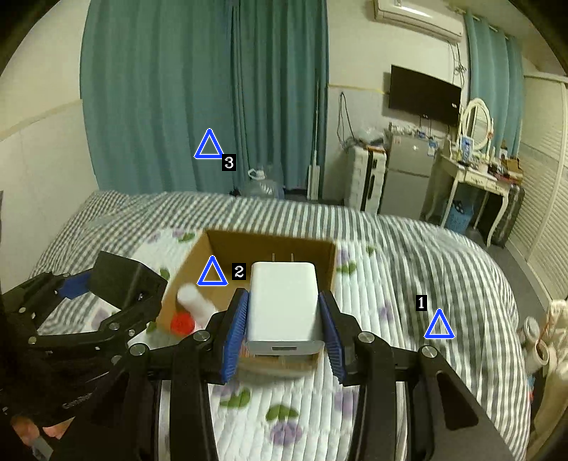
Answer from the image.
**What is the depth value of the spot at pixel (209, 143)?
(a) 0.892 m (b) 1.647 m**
(b) 1.647 m

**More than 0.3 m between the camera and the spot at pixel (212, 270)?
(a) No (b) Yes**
(b) Yes

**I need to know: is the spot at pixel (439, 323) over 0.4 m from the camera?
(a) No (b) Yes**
(a) No

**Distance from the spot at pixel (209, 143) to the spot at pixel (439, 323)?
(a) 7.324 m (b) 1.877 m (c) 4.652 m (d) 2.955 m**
(b) 1.877 m

